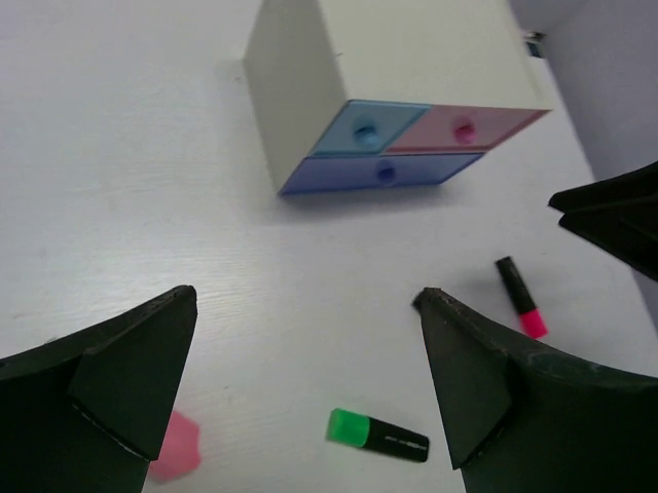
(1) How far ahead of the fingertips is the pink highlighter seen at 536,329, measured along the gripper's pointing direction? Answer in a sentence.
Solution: The approach depth from the fingertips to the pink highlighter seen at 536,329 is about 15.6 centimetres.
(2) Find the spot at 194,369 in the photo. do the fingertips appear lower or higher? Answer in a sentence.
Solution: The fingertips are higher in the photo.
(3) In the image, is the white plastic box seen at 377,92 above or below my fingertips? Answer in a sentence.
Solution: The white plastic box seen at 377,92 appears above the fingertips in the image.
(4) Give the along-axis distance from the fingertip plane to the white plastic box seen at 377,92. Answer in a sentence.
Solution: Looking down the gripper's axis, the fingertips are behind the white plastic box seen at 377,92 by 19.2 centimetres.
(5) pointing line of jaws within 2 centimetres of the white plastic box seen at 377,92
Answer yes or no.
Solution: no
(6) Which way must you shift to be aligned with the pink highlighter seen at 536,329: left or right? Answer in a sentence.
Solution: To line up with the pink highlighter seen at 536,329, the gripper must shift right.
